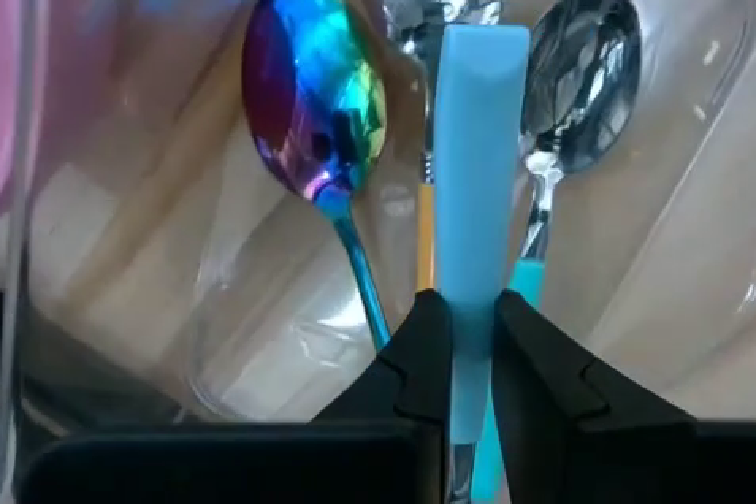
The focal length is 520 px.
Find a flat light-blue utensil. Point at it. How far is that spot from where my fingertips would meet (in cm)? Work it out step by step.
Where the fingertips would meet: at (470, 313), depth ≈ 11.0 cm
Flat light-blue utensil: at (479, 126), depth ≈ 8.4 cm
Forward = object depth - fingertip depth = 8.4 - 11.0 = -2.6 cm
Right of the fingertips ≈ -0.1 cm
Down from the fingertips ≈ -3.5 cm
Straight-line distance = √(forward² + right² + down²) = √((-2.6)² + (-0.1)² + (-3.5)²) = 4.4 cm
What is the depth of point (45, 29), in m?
0.10
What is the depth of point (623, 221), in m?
0.18
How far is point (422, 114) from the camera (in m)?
0.17
